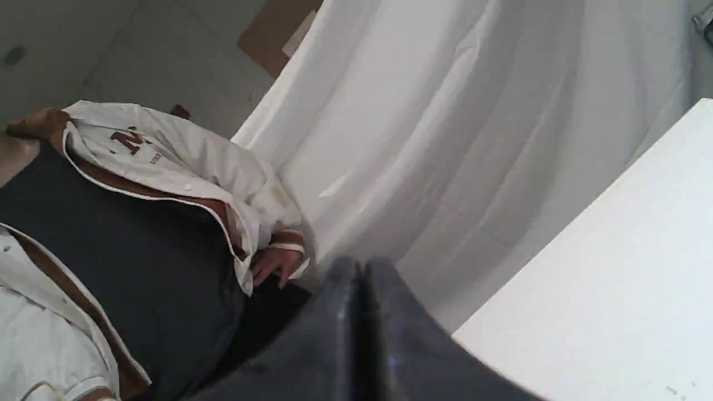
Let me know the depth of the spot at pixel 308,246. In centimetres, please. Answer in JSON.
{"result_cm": 102.8}

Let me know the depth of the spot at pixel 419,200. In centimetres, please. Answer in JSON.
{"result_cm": 99.1}

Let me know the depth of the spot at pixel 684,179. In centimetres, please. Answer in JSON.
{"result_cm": 48.6}

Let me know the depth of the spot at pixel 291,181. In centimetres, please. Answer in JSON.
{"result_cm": 105.0}

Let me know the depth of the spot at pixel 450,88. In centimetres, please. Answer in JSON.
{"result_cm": 95.2}

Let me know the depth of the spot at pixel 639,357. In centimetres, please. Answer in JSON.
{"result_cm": 37.8}

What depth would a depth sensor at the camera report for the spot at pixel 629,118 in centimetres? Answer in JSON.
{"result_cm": 85.6}

